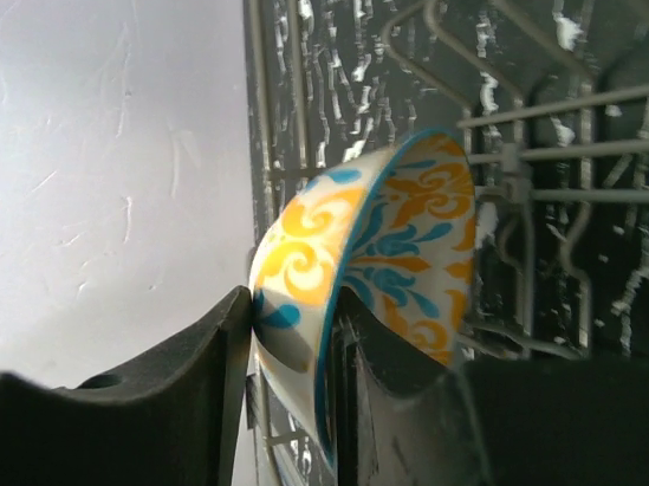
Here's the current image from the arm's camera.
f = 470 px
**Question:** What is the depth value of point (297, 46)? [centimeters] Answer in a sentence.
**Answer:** Looking through the camera, point (297, 46) is about 37.6 cm away.

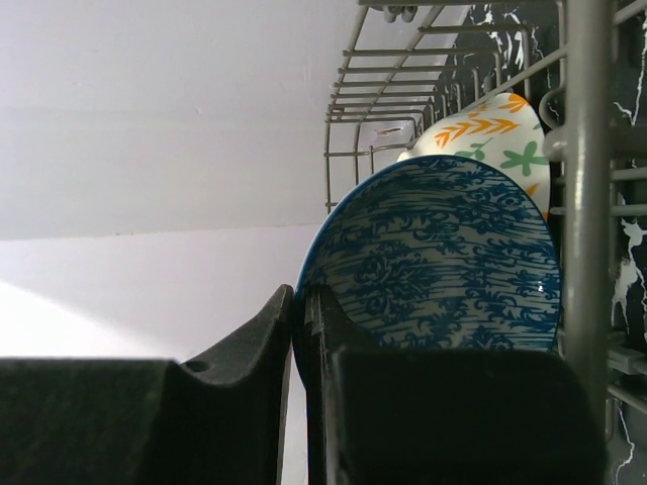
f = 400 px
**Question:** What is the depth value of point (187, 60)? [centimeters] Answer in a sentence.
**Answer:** Looking through the camera, point (187, 60) is about 35.0 cm away.

